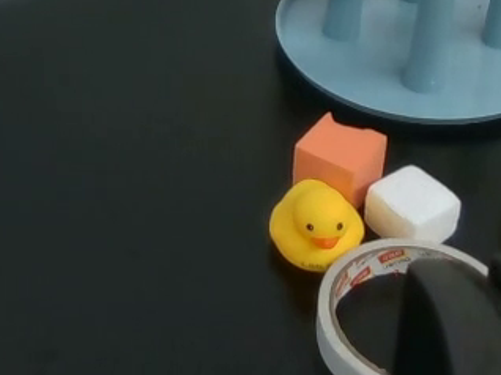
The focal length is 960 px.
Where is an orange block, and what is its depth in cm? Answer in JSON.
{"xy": [336, 153], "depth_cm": 52.4}
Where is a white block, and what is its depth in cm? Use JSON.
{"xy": [410, 207], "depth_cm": 50.1}
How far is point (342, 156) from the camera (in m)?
0.522
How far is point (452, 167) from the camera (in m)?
0.555
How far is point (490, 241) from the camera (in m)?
0.508
